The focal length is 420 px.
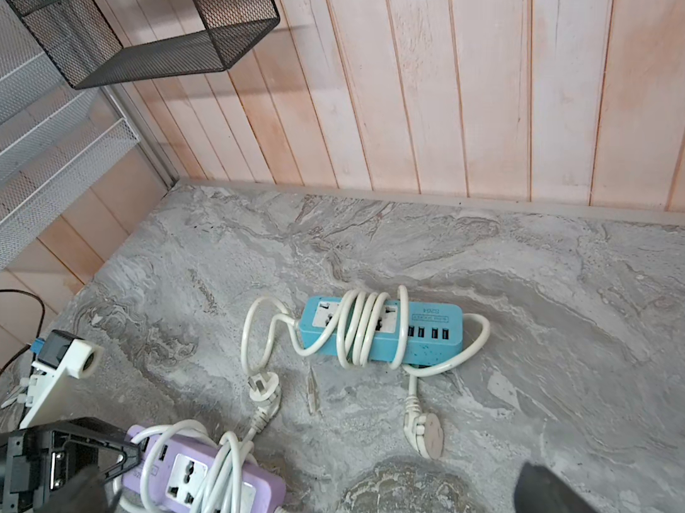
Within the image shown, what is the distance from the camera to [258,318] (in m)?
0.56

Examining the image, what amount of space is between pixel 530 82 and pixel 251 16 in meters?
0.35

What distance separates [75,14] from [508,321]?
709 millimetres

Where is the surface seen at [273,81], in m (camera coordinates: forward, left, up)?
(0.622, 0.105, 0.244)

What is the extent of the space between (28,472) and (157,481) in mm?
103

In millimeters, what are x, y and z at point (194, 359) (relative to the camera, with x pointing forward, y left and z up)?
(545, 196, -125)

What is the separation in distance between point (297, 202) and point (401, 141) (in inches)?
7.83

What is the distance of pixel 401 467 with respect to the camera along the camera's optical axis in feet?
1.26

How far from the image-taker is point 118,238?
844 millimetres

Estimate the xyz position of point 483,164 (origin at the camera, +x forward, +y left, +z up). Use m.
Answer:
(0.559, -0.180, 0.112)

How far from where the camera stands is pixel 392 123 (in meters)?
0.58

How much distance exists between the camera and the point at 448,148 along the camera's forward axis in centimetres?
56.5

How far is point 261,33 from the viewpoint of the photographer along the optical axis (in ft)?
1.52

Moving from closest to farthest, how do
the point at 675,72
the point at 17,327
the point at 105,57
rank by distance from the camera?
the point at 675,72
the point at 105,57
the point at 17,327

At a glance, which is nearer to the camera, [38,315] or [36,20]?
[36,20]

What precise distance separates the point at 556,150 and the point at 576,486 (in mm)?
332

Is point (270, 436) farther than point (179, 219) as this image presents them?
No

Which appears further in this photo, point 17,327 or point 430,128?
point 17,327

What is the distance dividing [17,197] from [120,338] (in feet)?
0.83

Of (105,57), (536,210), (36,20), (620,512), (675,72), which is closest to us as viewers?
(620,512)

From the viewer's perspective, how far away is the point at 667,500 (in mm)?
317

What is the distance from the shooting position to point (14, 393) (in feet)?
1.99

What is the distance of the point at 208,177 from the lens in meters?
0.88
